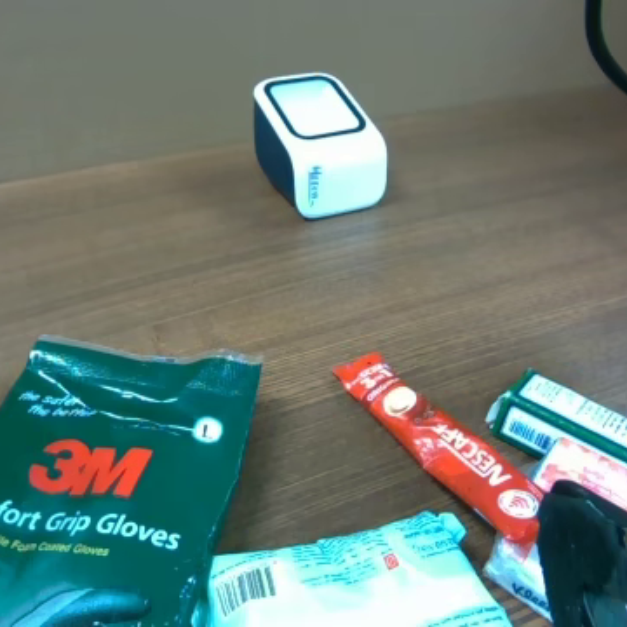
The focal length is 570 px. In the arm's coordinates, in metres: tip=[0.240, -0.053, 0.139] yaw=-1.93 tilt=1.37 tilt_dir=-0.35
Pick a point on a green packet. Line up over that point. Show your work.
Green packet: pixel (96, 479)
Spot straight below the gripper: below the picture
Gap right in the picture ~ -0.073 m
Gap up in the picture ~ 0.104 m
Picture right, in the arm's axes = (cos(yaw), sin(yaw)) = (cos(-1.93), sin(-1.93)) = (-0.352, -0.936)
Picture up, in the arm's axes = (-sin(yaw), cos(yaw)) = (0.936, -0.352)
Move = gap right * picture right + gap up * picture up = -0.073 * (-0.352, -0.936) + 0.104 * (0.936, -0.352) = (0.123, 0.032) m
New position = tip + move = (0.240, -0.053) + (0.123, 0.032) = (0.363, -0.021) m
Distance to move = sqrt(0.123**2 + 0.032**2) = 0.127 m
Lined up before the move (within 0.02 m)? 0.127 >= 0.02, so no
